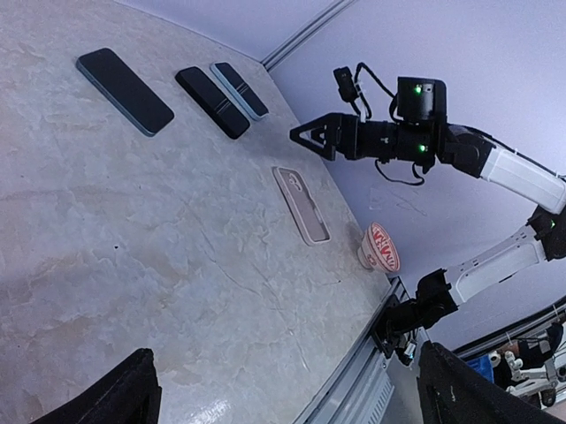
Say the depth of the spot at pixel <226, 271>. (in millimetres)
339 millimetres

whether the spot at pixel <368, 255> is farther from the viewer than the spot at pixel <399, 404>
yes

Which one is closer to the lens, the spot at pixel <215, 386> or the spot at pixel <221, 329>, in this image?
the spot at pixel <215, 386>

How far off is the spot at pixel <226, 271> from the spot at pixel <368, 255>, in millimetres?
361 millimetres

Checking: how far is the spot at pixel <470, 322> from my camera right now, in millimetres?
690 millimetres

what depth is the spot at pixel <256, 145> at
(in millimetres)
547 millimetres

